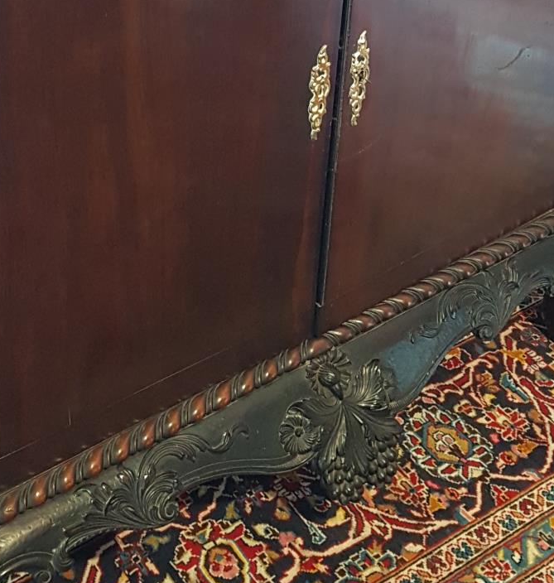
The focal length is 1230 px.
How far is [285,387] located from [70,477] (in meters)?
0.30

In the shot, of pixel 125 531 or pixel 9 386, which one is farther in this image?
pixel 125 531

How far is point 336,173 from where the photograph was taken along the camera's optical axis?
140cm

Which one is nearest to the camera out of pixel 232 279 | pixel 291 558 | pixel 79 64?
pixel 79 64

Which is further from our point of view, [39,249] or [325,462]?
[325,462]

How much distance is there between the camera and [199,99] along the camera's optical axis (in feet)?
3.96

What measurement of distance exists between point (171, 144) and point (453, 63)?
0.40m

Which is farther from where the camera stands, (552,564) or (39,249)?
(552,564)

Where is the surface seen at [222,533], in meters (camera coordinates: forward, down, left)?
(1.65, 0.32, 0.07)

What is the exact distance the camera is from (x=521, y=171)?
1674mm

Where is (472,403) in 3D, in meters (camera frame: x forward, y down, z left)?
(1.89, 0.16, -0.29)

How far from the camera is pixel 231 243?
1.35 m

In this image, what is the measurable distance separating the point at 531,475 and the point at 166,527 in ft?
1.71

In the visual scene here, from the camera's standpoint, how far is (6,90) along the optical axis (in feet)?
3.44

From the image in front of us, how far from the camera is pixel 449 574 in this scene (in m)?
1.63

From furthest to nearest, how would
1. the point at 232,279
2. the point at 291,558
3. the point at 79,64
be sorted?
1. the point at 291,558
2. the point at 232,279
3. the point at 79,64

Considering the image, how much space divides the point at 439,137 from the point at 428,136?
0.02 m

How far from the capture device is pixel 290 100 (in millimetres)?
1293

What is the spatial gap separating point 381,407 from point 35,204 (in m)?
0.65

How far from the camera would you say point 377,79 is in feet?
4.47

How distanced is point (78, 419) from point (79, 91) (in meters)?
0.39

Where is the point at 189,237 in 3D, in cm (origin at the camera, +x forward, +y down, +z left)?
(130, -6, 9)

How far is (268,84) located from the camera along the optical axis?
126 centimetres
